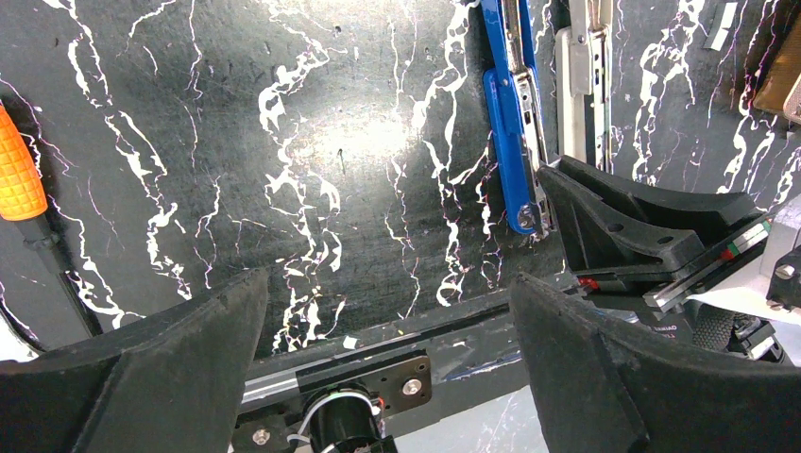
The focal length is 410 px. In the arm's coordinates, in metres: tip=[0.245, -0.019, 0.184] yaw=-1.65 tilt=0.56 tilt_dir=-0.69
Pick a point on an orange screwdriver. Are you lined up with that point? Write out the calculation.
Orange screwdriver: pixel (24, 202)
Where the gripper would land: (309, 163)
Gap right in the image ≈ -0.165 m
Gap up in the image ≈ -0.003 m
Image right, in the arm's axes = (cos(yaw), sin(yaw)) = (cos(-1.65), sin(-1.65)) = (-0.079, -0.997)
Image up, in the arm's axes = (-sin(yaw), cos(yaw)) = (0.997, -0.079)
Move = gap right × image right + gap up × image up = -0.165 × (-0.079, -0.997) + (-0.003) × (0.997, -0.079) = (0.010, 0.165) m
Goal = tip + move = (0.245, -0.019) + (0.010, 0.165) = (0.255, 0.146) m
Distance to move = √(0.010² + 0.165²) = 0.165 m
Lined up (within 0.02 m)? 0.165 ≥ 0.02, so no
